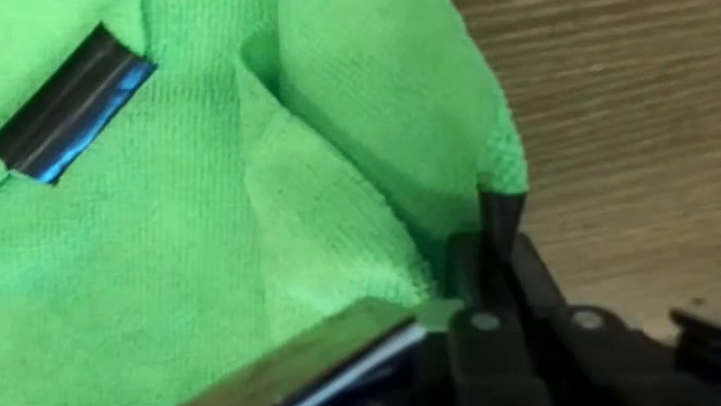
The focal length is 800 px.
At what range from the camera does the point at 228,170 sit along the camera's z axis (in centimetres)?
21.9

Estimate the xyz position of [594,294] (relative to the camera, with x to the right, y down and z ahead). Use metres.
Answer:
(0.078, 0.031, 0.266)

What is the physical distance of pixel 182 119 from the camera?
215mm

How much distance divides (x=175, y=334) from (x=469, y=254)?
0.11m

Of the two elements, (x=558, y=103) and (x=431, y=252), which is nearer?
(x=431, y=252)

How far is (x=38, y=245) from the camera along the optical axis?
22.5 cm

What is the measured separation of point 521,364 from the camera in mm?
114

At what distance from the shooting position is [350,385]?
109mm

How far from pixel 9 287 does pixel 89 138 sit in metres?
0.05

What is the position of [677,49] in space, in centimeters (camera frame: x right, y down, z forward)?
(9.5, -4.6, 23.8)

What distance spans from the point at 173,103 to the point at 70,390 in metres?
0.09

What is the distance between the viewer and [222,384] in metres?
0.11

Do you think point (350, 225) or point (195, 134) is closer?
point (350, 225)

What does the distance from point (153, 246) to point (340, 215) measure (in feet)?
0.25

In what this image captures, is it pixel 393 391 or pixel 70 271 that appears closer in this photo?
pixel 393 391

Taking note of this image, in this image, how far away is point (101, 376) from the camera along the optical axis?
0.778 feet

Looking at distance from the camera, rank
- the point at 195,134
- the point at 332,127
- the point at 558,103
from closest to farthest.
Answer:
the point at 332,127 → the point at 195,134 → the point at 558,103

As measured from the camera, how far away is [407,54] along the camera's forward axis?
0.17 m

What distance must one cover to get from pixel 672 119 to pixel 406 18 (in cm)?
11.9

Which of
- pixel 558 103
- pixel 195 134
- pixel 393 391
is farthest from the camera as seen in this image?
pixel 558 103

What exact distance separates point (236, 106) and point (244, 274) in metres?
0.05

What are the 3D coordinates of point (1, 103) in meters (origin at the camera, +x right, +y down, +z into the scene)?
(-0.096, -0.027, 0.215)

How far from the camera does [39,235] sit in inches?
8.81
